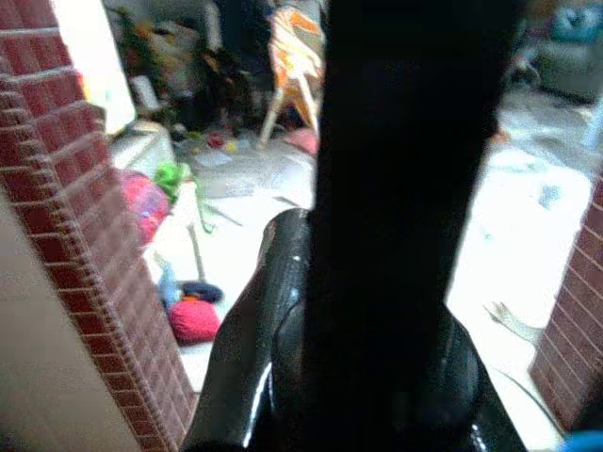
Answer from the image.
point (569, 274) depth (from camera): 0.791 m
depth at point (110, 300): 0.626 m
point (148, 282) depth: 0.771 m
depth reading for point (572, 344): 0.797 m
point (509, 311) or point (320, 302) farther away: Point (509, 311)
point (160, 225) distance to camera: 0.957 m
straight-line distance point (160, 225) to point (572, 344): 0.968 m
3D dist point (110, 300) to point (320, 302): 0.661 m
